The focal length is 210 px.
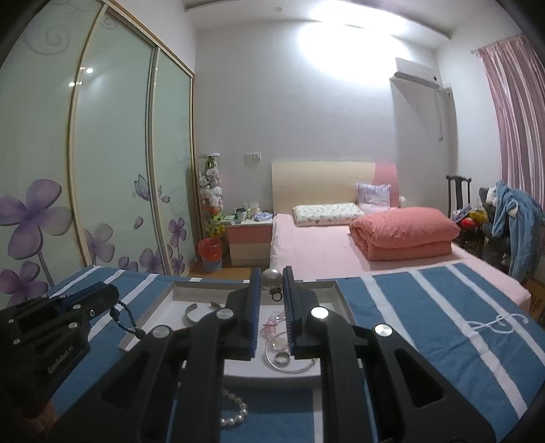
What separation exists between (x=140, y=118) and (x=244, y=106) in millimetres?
1215

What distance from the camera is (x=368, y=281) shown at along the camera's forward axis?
15.93 inches

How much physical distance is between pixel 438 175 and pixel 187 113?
10.646 feet

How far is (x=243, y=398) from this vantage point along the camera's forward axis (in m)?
0.173

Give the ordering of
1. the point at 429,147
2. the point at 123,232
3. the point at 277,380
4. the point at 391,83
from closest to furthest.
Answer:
1. the point at 277,380
2. the point at 123,232
3. the point at 391,83
4. the point at 429,147

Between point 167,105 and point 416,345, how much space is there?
7.132 ft

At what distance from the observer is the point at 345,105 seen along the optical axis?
6.611 ft

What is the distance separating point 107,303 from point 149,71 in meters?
1.892

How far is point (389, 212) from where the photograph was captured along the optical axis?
1.261m

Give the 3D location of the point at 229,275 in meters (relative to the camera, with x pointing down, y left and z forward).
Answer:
(0.511, 0.411, 1.956)

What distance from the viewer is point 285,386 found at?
180 millimetres

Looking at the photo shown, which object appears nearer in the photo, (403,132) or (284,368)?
(284,368)

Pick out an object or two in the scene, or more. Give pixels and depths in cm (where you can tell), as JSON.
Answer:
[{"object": "dark bead strand", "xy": [125, 318]}, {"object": "tray", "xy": [159, 300], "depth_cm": 32.5}, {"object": "large grey pearl", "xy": [271, 278], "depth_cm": 12.3}, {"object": "silver cuff", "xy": [192, 312], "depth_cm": 33.3}]

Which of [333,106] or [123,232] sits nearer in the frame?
[123,232]

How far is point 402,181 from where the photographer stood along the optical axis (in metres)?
2.168

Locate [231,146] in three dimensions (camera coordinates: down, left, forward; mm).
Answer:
(-836, 444, 2189)

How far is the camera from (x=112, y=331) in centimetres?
25.2

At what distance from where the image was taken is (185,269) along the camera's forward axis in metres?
1.942
